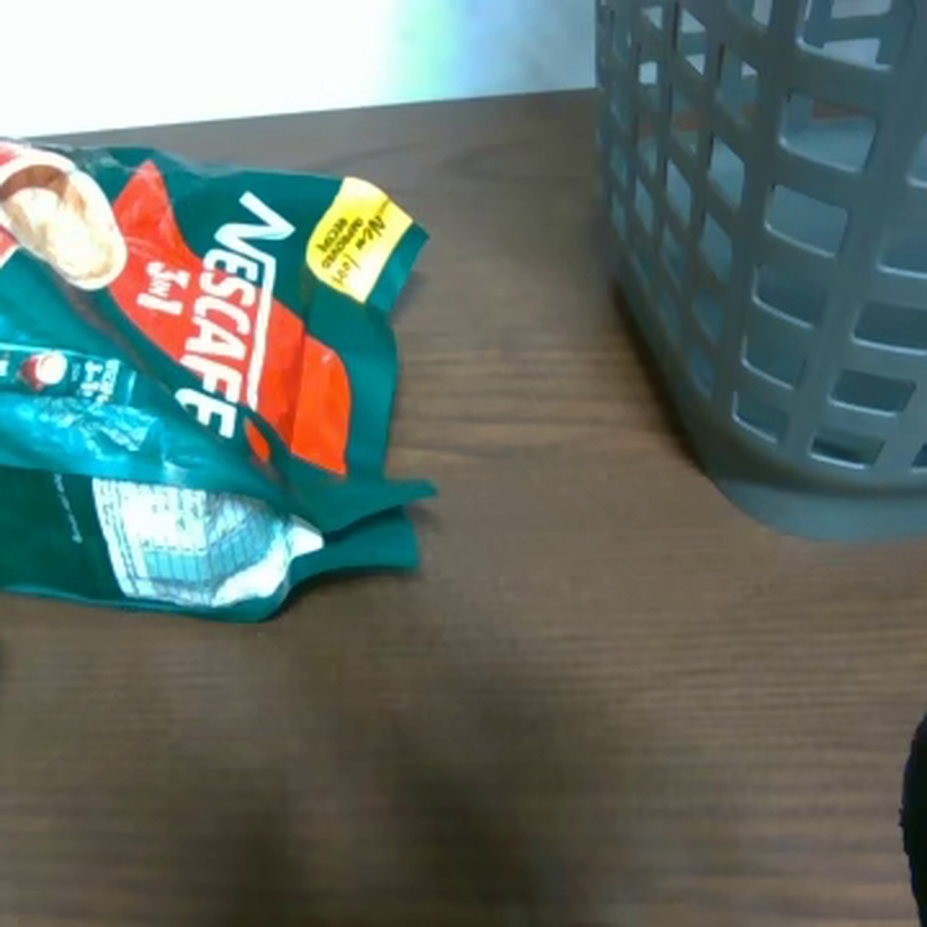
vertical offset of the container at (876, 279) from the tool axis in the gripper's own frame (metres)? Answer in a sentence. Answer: In gripper coordinates, the vertical correction needed to align with the container at (876, 279) is 0.027 m up.
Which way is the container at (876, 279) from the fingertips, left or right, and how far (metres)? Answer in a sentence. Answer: In the left-right direction, the container at (876, 279) is displaced from the claw by 0.118 m to the right.
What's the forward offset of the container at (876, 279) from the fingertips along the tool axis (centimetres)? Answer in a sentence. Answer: The forward distance from the fingertips along the approach axis to the container at (876, 279) is 12.0 cm.
